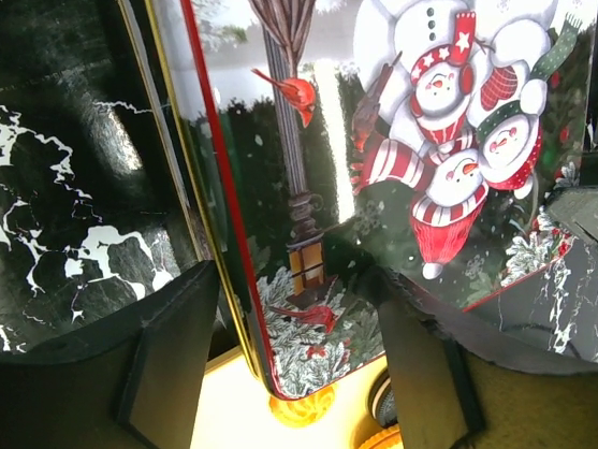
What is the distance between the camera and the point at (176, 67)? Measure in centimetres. 9.8
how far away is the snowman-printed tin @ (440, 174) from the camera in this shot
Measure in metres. 0.148
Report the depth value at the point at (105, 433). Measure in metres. 0.064
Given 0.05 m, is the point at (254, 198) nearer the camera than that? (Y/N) N
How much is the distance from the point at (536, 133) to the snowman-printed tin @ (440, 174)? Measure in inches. 2.0
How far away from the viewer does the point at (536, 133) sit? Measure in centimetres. 16.6
